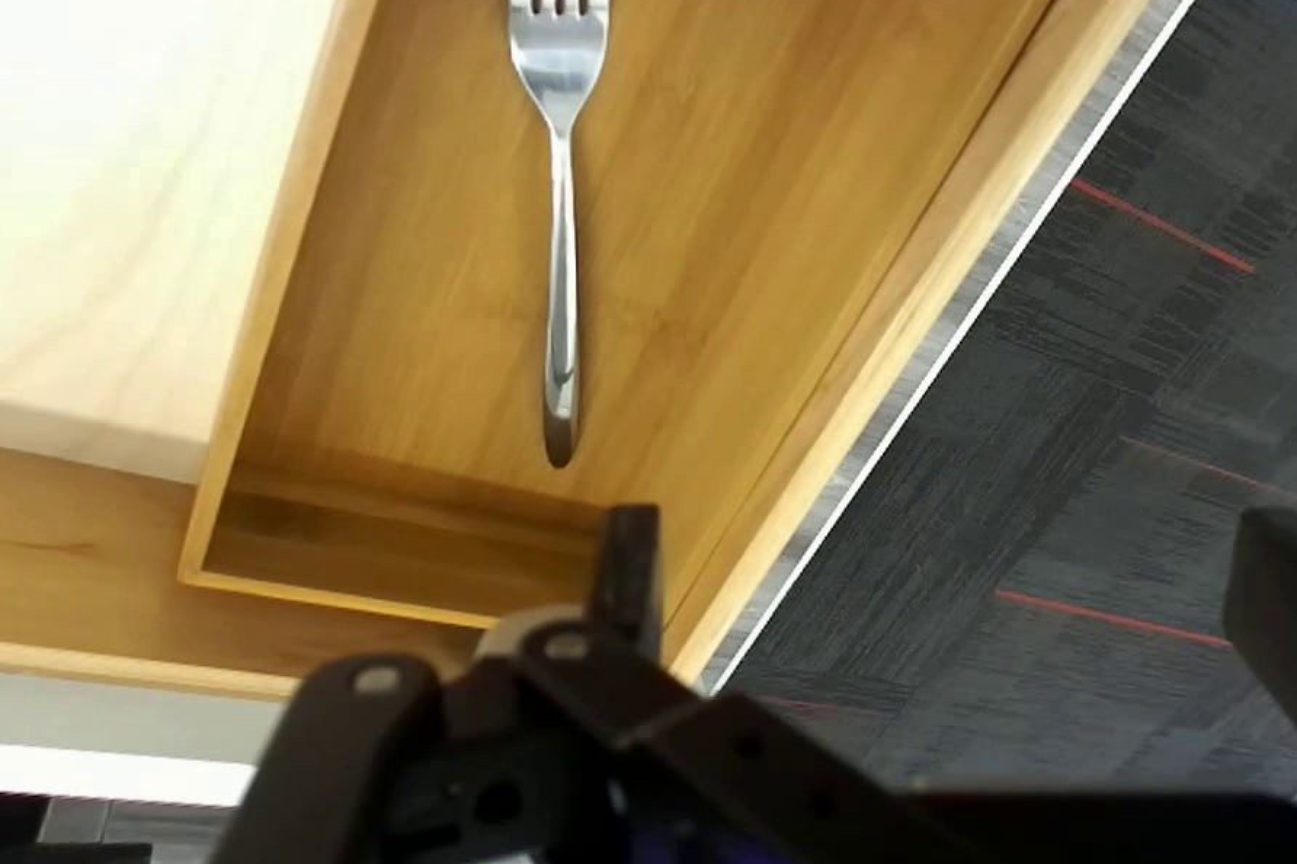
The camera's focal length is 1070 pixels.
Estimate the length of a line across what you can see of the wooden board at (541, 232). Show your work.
Actual span ≈ 15.9 cm
Opposite edges: (294, 162), (865, 325)
Apparent span = sqrt((865 - 294)^2 + (325 - 162)^2) = 594 px
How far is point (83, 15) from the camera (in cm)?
27.6
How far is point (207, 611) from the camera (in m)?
0.326
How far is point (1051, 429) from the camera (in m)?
1.524
